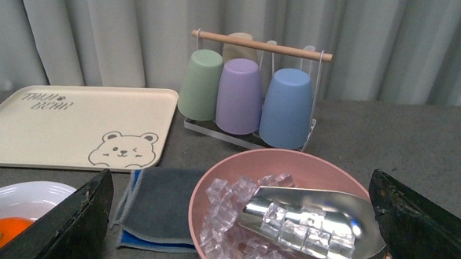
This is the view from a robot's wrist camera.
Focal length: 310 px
- Suppose the scoop @ <349, 213> stays put and the gripper edges left from the camera's view. Does the gap between them shrink?
- no
- If I flick the pink bowl @ <309, 171> sideways toward whichever left-or-right border of the image is closest, does it go left or right?
- right
